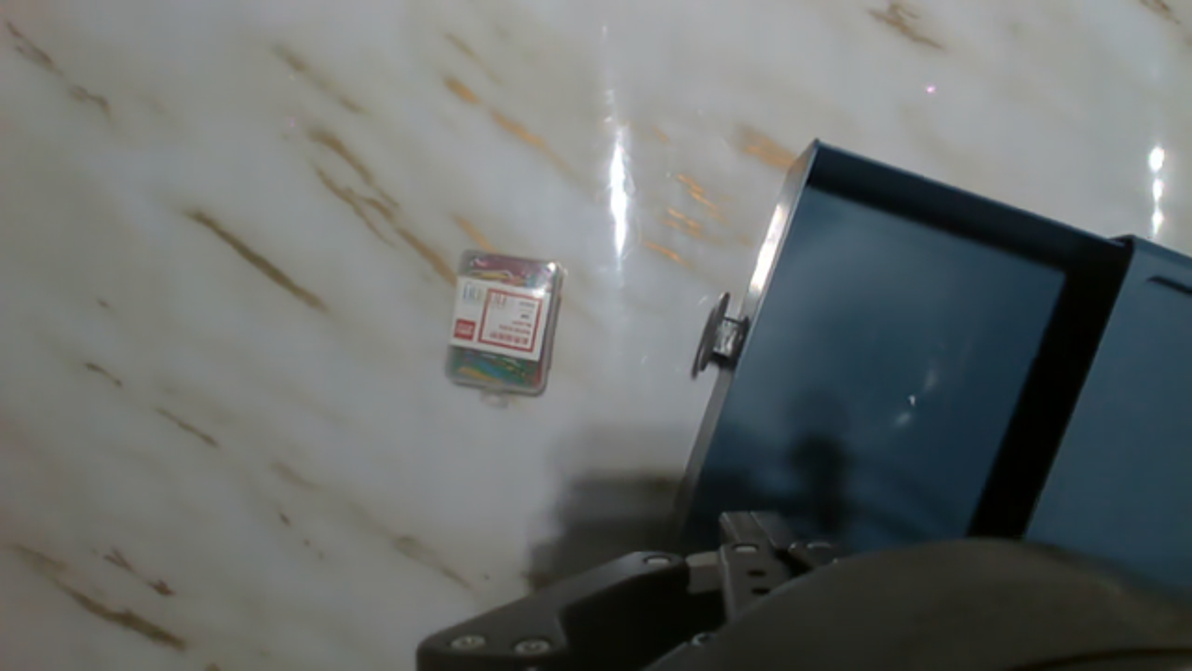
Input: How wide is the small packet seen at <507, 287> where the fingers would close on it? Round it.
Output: Approximately 0.05 m.
